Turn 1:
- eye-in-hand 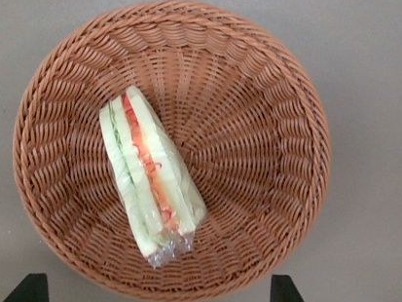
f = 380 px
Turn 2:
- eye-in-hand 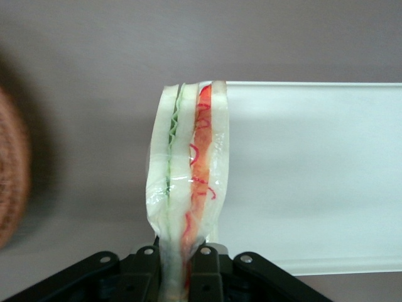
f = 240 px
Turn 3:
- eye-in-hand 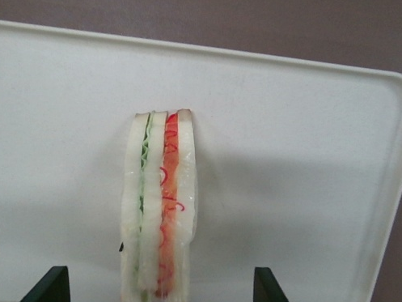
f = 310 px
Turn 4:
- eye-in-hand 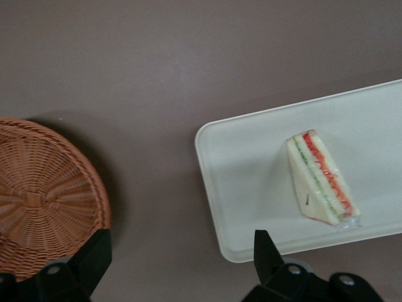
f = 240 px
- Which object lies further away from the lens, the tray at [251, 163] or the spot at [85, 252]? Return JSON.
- {"value": "tray at [251, 163]"}
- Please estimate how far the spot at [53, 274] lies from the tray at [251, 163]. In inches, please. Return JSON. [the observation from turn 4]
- {"value_in": 13.7}
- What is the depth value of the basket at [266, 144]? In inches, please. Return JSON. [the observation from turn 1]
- {"value_in": 15.2}
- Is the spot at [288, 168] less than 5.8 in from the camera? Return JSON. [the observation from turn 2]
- {"value": false}
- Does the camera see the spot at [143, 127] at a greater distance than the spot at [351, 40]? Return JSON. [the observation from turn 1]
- {"value": false}
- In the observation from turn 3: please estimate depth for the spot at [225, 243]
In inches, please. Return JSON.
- {"value_in": 10.9}
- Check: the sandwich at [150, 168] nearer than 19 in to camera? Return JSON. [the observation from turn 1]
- {"value": true}
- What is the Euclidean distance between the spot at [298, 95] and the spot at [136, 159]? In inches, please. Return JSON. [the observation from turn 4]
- {"value_in": 11.3}
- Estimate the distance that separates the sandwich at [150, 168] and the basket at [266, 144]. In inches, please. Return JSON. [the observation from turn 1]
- {"value_in": 5.3}
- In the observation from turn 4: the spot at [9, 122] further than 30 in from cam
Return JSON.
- {"value": false}
